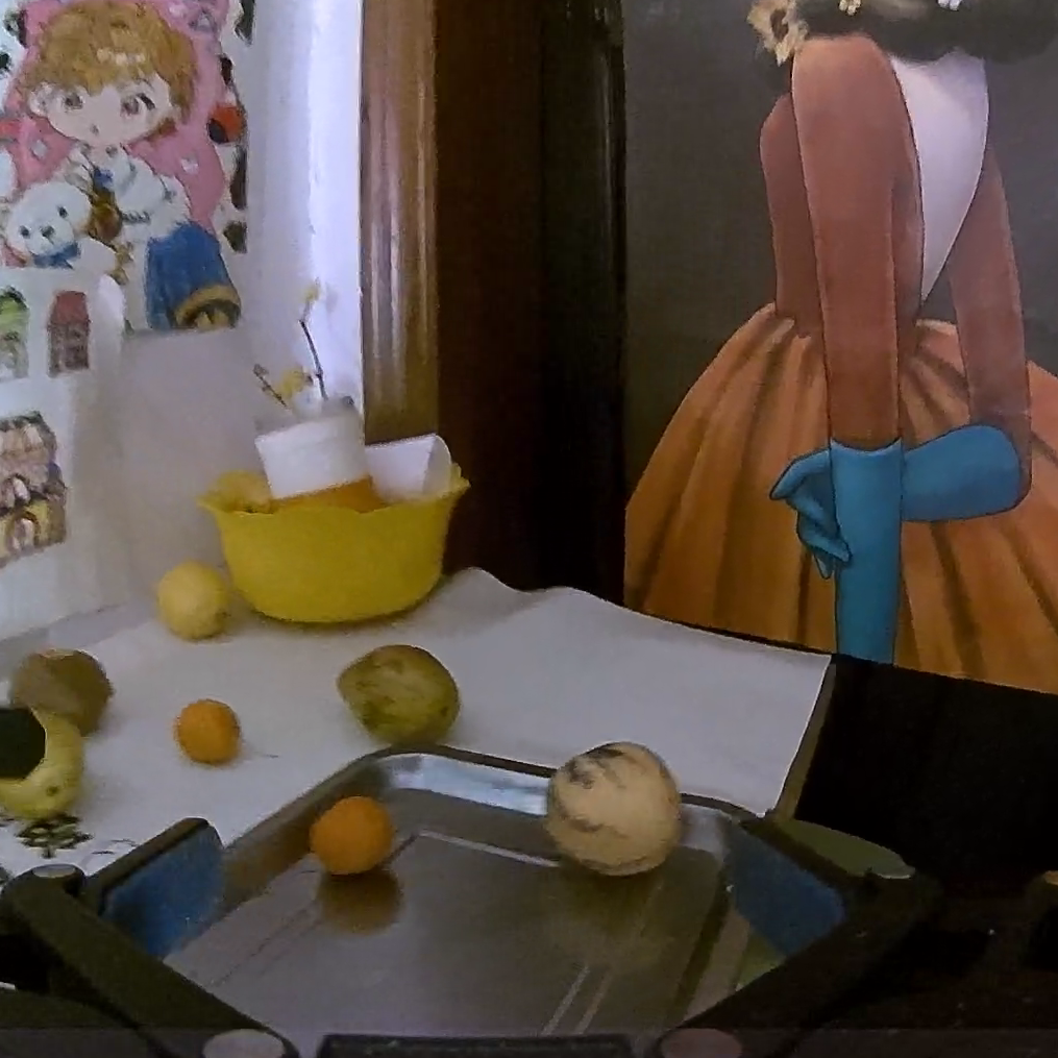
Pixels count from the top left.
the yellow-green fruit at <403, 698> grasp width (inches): 2.1
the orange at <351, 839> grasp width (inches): 1.4
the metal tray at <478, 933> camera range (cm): 27.6
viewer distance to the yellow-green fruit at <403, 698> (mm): 393
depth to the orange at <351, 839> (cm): 30.2
